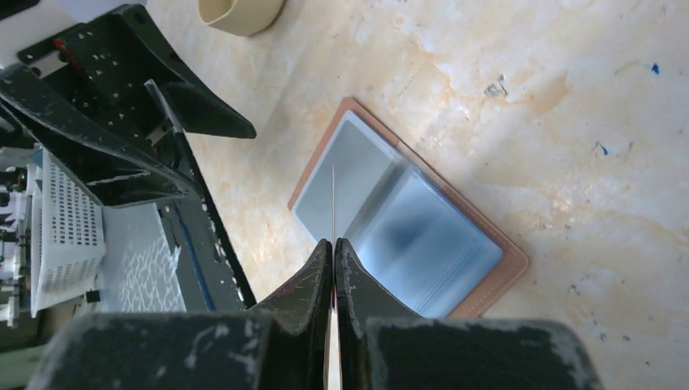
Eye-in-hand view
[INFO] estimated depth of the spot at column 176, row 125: 11.5 in
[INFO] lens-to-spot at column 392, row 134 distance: 8.7 in
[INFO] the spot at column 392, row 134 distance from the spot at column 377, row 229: 2.4 in
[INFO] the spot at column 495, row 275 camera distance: 6.8 in
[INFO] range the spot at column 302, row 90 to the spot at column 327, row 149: 3.0 in
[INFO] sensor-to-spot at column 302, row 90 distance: 11.6 in
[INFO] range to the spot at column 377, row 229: 8.5 in
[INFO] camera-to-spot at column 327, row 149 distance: 9.8 in
